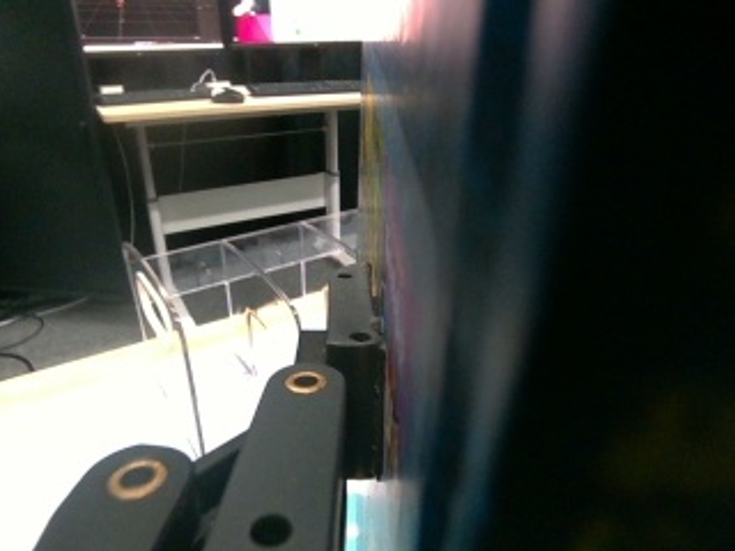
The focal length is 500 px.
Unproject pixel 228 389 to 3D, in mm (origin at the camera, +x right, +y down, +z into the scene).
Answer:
(-124, 101, 438)

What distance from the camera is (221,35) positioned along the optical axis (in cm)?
169.6

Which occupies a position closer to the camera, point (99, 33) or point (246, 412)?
point (246, 412)

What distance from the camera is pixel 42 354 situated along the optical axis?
61.27 inches

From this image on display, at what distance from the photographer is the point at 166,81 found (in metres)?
1.721

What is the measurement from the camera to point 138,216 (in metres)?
1.836

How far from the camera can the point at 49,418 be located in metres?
0.402

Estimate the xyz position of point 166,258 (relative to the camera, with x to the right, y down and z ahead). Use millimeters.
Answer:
(-163, -14, 397)

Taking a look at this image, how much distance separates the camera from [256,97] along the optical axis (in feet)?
5.208

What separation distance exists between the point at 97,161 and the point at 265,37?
0.745 metres

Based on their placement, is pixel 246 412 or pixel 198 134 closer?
pixel 246 412

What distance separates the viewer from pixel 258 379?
451 mm

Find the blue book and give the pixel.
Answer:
(453, 285)

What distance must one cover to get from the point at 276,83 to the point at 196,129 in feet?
1.166

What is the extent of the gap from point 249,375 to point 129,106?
4.074ft

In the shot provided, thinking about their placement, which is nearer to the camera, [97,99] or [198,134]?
[97,99]

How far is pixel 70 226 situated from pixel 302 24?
1087 mm

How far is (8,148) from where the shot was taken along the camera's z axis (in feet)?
4.878
